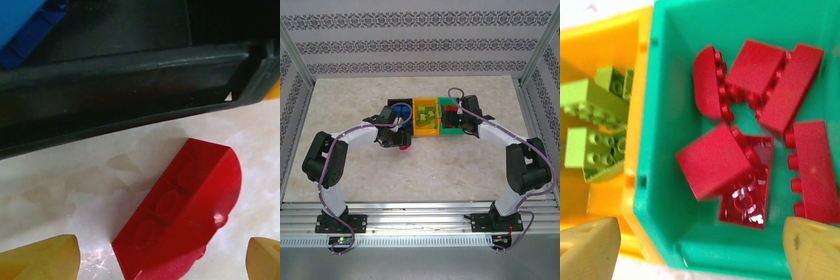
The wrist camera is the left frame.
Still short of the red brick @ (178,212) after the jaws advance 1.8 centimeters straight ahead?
No
